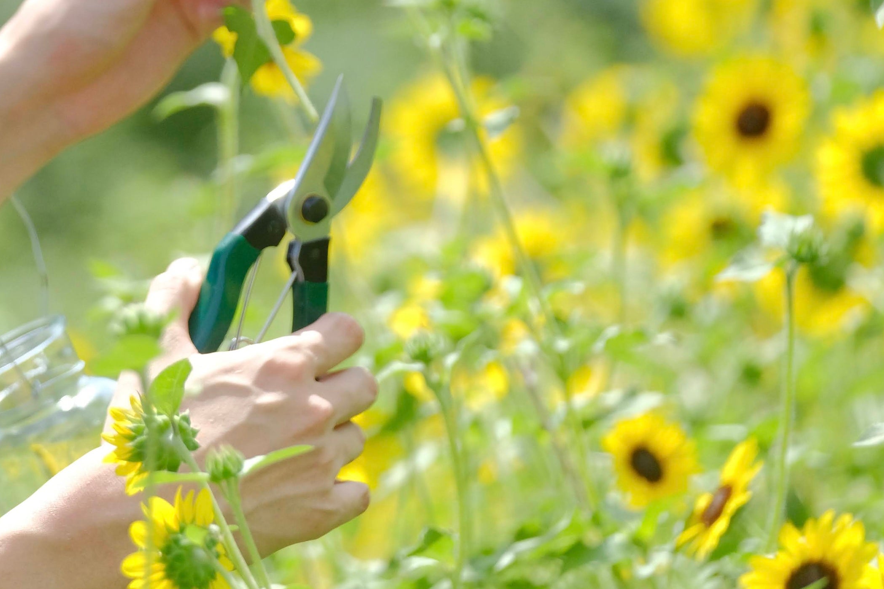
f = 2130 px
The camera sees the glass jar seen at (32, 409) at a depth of 1052 mm.
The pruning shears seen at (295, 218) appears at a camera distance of 985 mm.
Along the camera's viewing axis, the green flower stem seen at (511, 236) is 1072 mm out.
